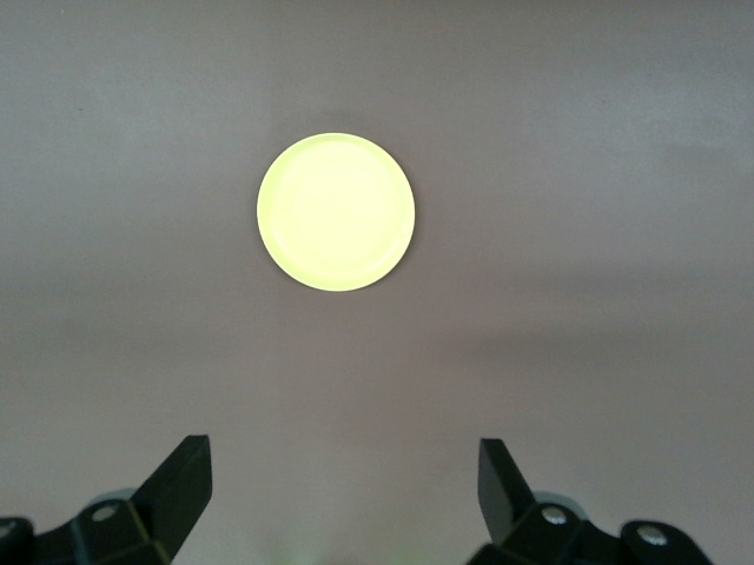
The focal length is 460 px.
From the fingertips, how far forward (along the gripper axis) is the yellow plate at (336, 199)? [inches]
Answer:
15.6 inches or so.
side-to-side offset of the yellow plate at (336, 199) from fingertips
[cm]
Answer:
From here, 3.7 centimetres to the left.
